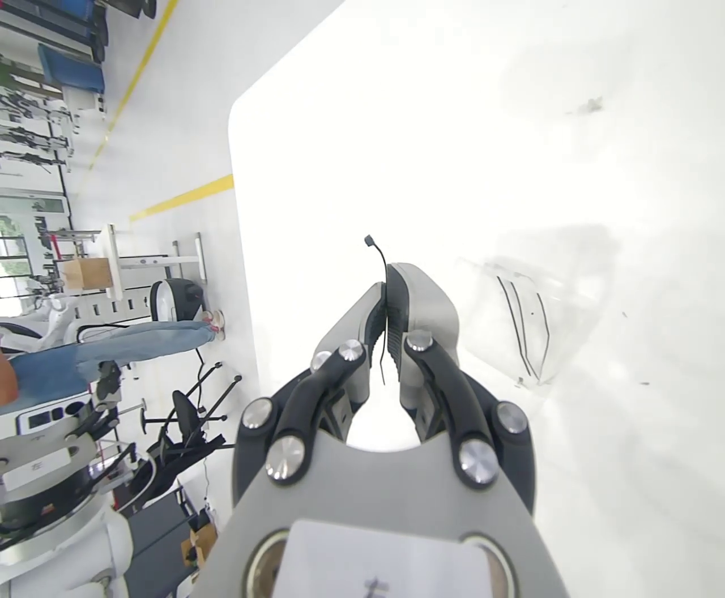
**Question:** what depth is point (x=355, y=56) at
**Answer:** I'd estimate 263mm.

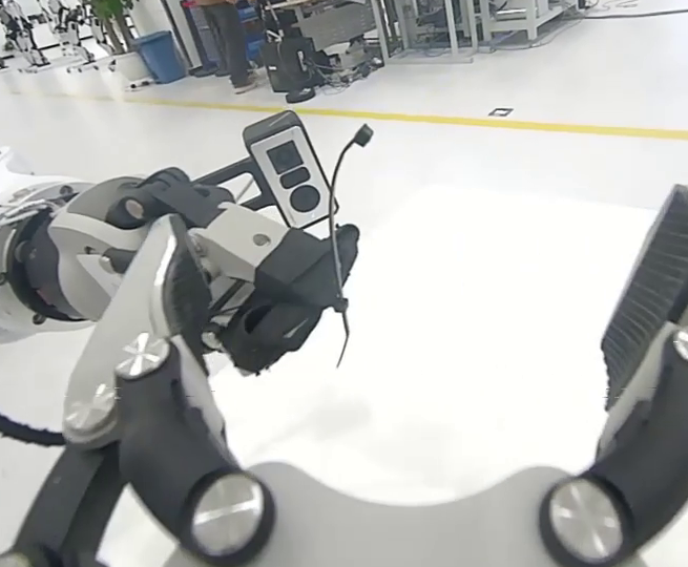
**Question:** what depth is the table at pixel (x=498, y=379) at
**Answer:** I'd estimate 408mm.

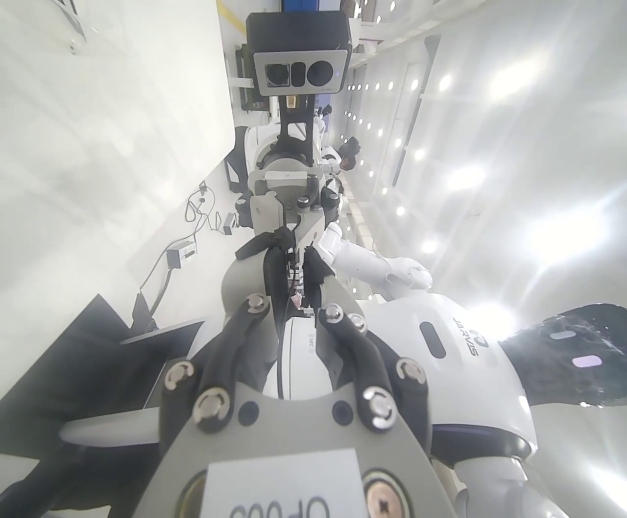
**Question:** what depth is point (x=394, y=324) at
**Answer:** I'd estimate 441mm.

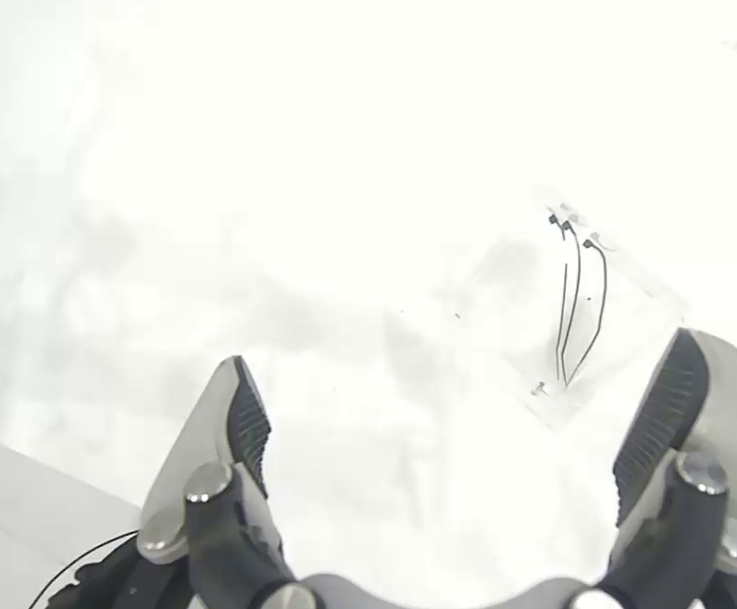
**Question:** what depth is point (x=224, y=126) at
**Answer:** I'd estimate 301mm.

